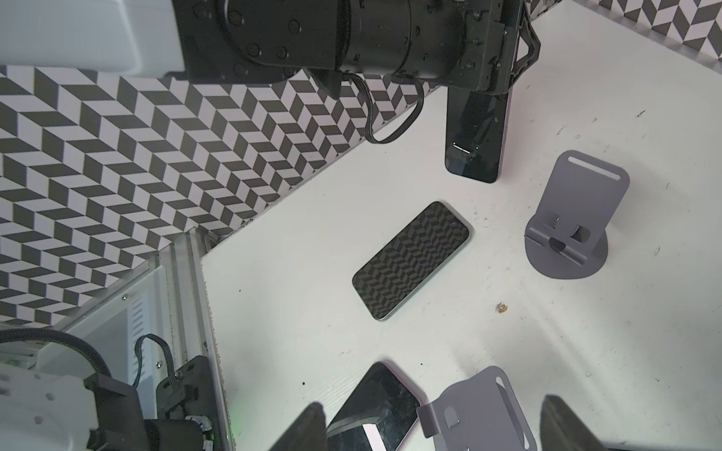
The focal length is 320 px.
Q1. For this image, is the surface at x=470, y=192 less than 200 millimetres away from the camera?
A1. no

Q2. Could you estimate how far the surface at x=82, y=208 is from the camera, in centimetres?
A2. 50.2 centimetres

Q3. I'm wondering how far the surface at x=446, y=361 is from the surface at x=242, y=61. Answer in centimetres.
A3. 29.3 centimetres

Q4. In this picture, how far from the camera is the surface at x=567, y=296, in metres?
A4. 0.295 metres

